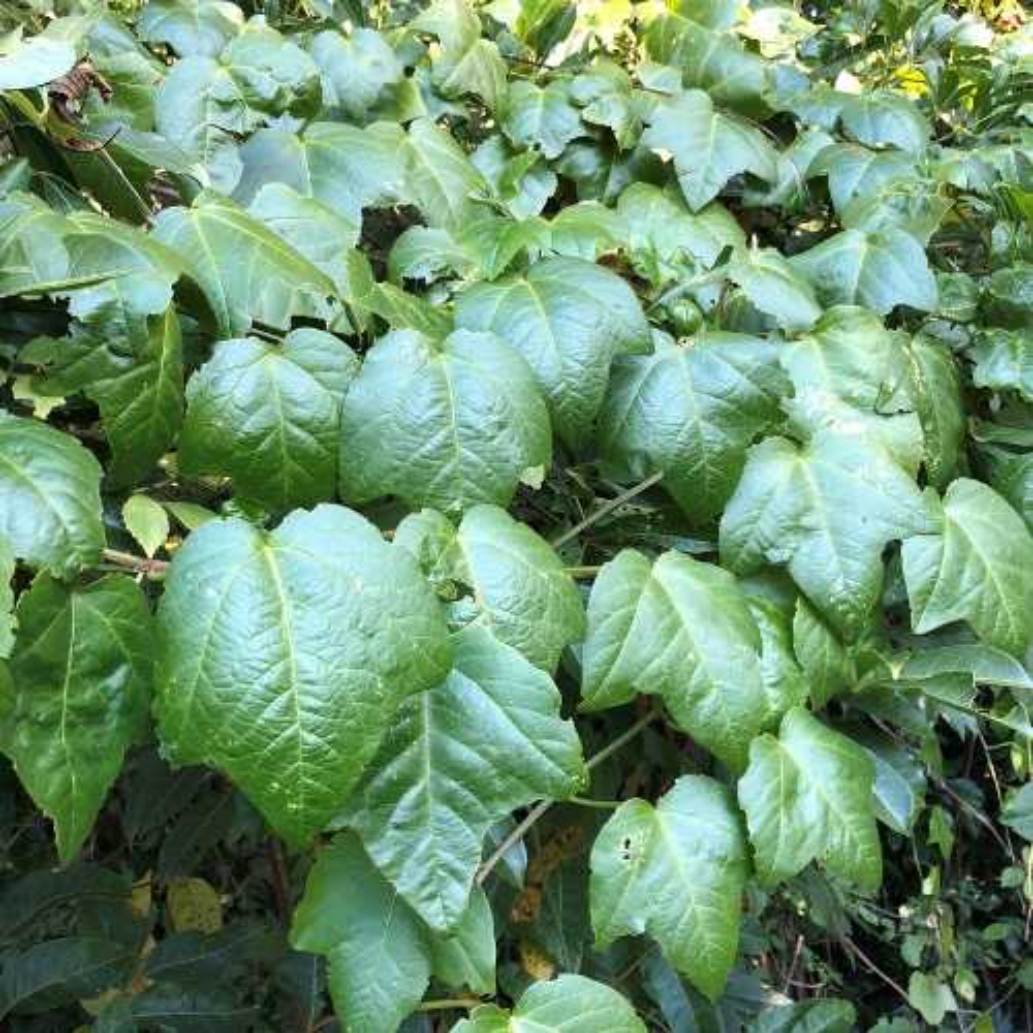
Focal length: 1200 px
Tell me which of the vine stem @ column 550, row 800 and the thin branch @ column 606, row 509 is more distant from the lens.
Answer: the thin branch
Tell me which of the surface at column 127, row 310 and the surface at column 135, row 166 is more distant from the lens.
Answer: the surface at column 135, row 166
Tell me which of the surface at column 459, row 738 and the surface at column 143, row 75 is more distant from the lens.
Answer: the surface at column 143, row 75
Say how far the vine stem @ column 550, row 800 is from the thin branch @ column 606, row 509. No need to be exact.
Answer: approx. 0.14 m
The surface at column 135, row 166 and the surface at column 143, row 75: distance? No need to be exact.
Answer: approx. 0.05 m
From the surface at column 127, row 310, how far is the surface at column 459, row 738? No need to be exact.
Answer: approx. 0.20 m
